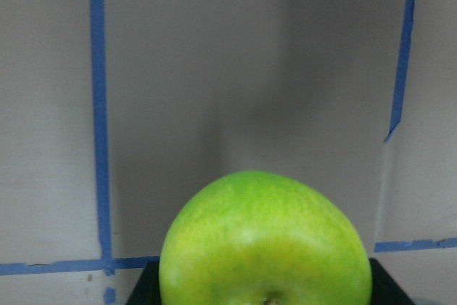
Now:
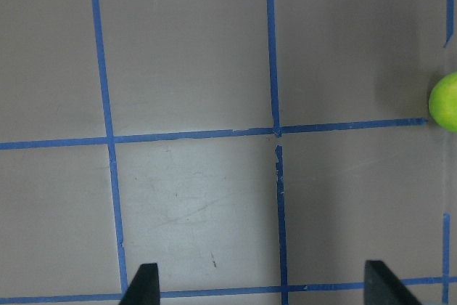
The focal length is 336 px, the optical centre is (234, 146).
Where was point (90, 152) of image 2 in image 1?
out of view
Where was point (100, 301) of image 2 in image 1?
out of view
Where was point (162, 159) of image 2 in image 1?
out of view
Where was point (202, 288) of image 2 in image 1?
out of view
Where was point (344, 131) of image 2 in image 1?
hidden
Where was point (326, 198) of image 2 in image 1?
out of view
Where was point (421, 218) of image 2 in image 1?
out of view
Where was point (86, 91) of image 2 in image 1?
out of view
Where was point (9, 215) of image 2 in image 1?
out of view
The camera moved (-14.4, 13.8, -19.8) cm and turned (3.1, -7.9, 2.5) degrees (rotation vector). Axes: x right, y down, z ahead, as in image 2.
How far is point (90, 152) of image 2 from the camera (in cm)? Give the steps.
Match in image 1: out of view, so can't triangulate
Depth ≈ 48.1 cm
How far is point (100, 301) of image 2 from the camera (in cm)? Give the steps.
Match in image 1: out of view, so can't triangulate
Depth ≈ 50.9 cm
